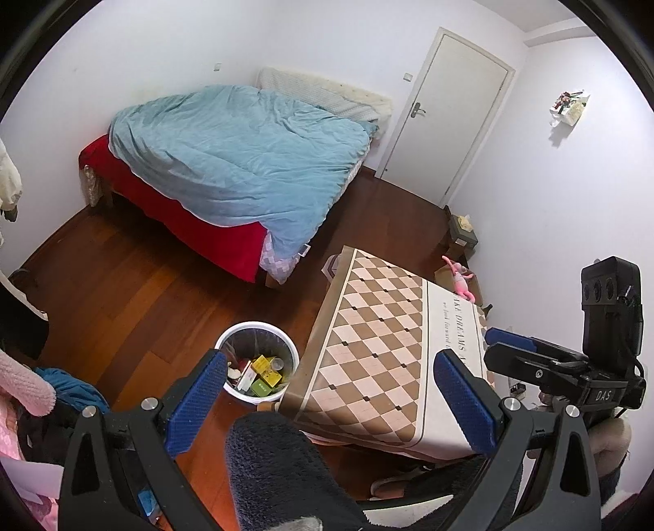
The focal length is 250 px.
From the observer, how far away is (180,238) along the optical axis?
1.053 m

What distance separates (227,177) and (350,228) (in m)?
1.116

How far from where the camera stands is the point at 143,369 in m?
0.724

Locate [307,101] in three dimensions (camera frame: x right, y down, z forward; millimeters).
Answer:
(-232, -1850, 2166)

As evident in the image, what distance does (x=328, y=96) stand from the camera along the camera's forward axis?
6.943 ft

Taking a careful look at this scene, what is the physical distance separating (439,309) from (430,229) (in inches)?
65.10

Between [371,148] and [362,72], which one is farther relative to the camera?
[371,148]

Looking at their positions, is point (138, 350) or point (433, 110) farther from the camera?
point (433, 110)

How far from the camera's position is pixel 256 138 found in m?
1.116

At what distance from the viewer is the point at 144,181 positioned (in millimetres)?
877

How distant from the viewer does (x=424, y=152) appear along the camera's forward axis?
2391 millimetres

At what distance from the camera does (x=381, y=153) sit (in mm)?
2537

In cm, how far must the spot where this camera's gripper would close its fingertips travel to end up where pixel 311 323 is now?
102.1

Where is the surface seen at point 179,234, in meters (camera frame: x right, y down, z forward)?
(-0.718, -0.206, 1.040)

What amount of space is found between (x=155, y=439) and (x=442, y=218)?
2.895 meters

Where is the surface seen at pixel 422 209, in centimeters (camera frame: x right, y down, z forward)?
(99.5, -72.8, 249.6)

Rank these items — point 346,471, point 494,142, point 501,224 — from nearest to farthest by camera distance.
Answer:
point 346,471, point 501,224, point 494,142

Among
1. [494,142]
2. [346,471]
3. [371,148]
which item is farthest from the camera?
[371,148]

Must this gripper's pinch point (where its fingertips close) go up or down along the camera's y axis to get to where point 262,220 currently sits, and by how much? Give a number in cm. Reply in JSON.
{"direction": "up", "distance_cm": 22.5}

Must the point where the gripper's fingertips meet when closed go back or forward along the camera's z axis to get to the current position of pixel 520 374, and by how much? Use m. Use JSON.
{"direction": "back", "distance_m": 0.021}

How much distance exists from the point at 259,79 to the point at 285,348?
2871mm

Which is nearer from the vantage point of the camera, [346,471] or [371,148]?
[346,471]

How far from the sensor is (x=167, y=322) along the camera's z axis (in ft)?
2.936

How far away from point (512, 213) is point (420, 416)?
62.94 inches

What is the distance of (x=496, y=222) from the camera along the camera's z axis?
1571 millimetres

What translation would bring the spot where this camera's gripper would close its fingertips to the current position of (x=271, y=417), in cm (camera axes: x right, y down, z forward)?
(-10.2, 21.4, 25.9)

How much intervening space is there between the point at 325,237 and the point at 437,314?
99.0 centimetres
